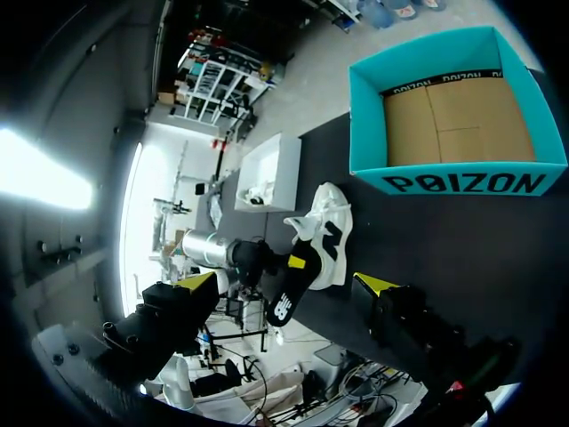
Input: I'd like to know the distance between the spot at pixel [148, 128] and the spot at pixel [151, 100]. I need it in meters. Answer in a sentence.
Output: The estimated distance from the spot at pixel [151, 100] to the spot at pixel [148, 128] is 0.808 m.
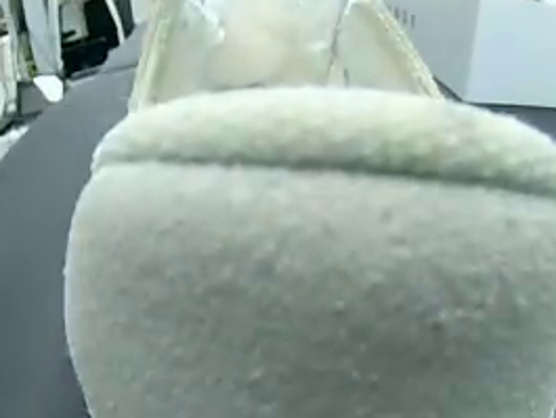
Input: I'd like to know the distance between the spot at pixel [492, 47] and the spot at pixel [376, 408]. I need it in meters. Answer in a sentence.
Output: The estimated distance from the spot at pixel [376, 408] to the spot at pixel [492, 47] is 0.348 m.
